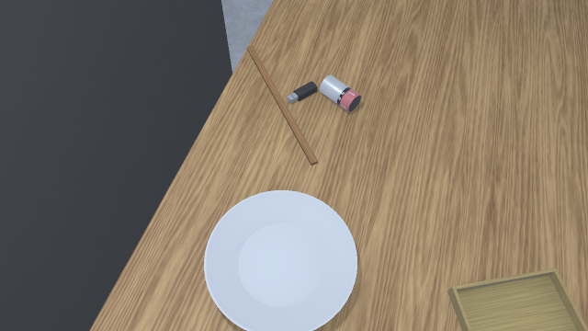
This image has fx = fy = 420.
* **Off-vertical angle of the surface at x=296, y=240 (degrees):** 90
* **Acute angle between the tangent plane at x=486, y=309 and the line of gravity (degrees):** 90
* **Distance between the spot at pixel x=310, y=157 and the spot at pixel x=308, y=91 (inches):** 4
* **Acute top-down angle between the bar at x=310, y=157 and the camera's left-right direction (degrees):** 66
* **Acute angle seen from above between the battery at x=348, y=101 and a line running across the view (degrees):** 45
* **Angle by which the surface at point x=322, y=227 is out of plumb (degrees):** 62
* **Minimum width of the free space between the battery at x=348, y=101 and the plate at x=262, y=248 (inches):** 5
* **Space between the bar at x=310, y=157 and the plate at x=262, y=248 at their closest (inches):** 2
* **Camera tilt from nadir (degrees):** 33
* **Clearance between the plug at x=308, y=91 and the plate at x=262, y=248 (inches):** 5
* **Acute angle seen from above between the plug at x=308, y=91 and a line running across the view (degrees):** 37
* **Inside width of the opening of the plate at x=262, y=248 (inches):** 6
